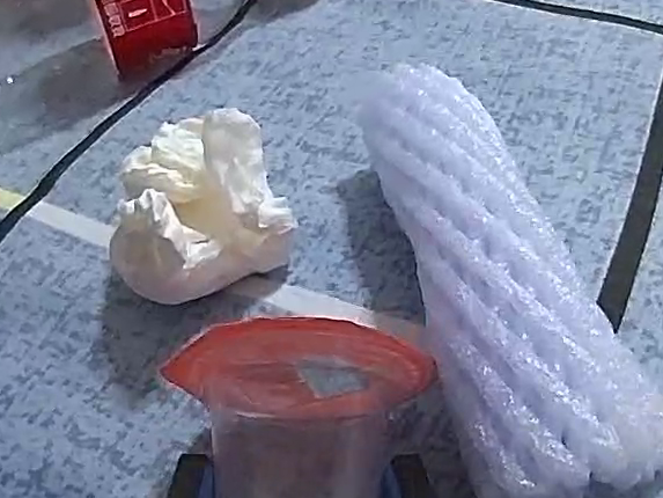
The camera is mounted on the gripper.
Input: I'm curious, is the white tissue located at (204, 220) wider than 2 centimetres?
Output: yes
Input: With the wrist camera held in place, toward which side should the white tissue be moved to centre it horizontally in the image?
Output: right
